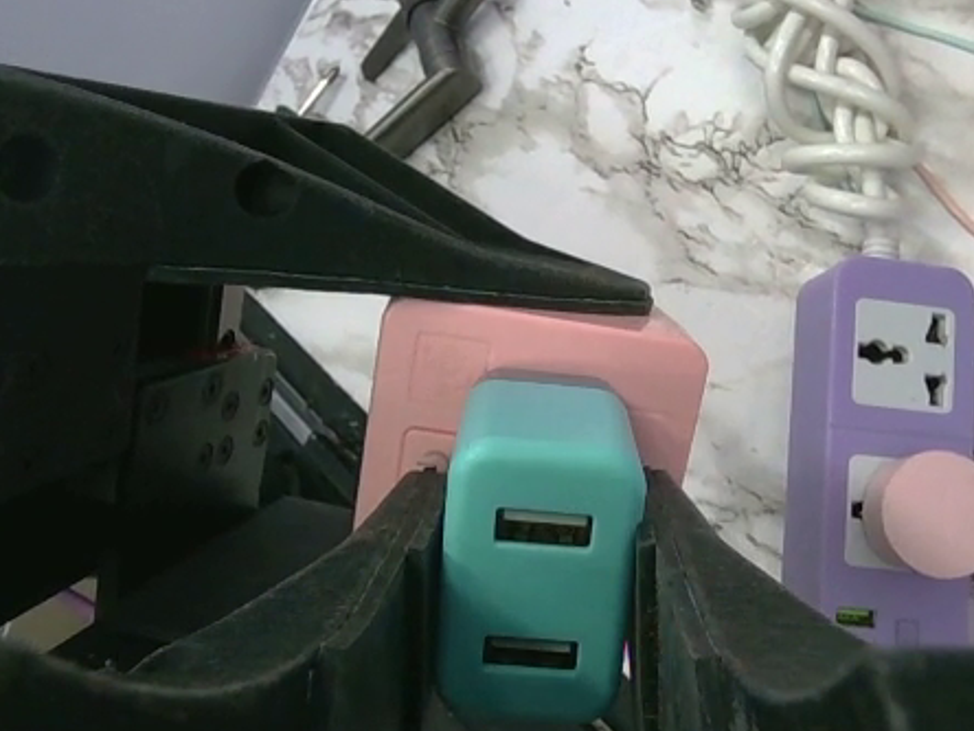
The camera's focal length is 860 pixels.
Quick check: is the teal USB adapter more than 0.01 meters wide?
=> yes
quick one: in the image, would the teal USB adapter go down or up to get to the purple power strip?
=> up
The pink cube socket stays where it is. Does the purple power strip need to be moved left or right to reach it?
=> left
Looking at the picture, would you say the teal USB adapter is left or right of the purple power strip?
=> left
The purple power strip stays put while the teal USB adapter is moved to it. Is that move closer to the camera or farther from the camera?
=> farther
